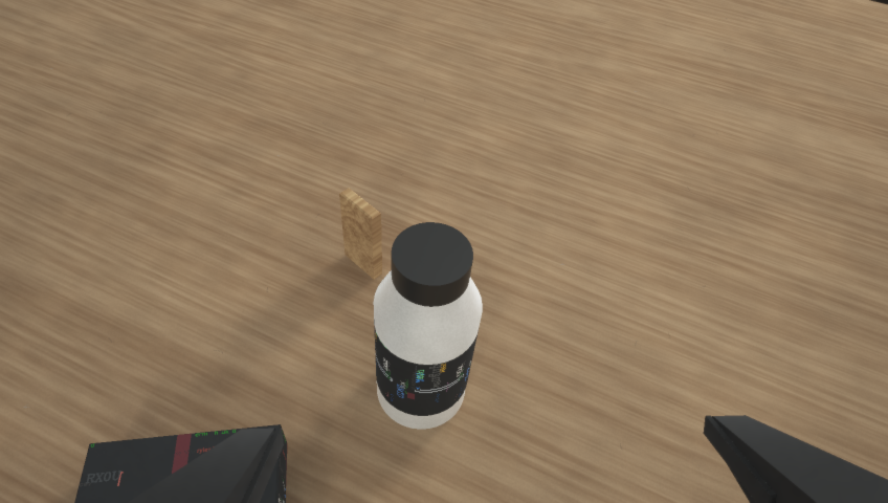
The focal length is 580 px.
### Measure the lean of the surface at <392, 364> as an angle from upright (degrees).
0 deg

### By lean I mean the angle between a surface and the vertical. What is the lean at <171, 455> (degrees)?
90 deg

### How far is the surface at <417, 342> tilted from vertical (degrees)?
23 deg

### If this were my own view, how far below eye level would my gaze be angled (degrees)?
50 deg

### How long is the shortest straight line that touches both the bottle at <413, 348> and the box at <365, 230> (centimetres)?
4.9cm

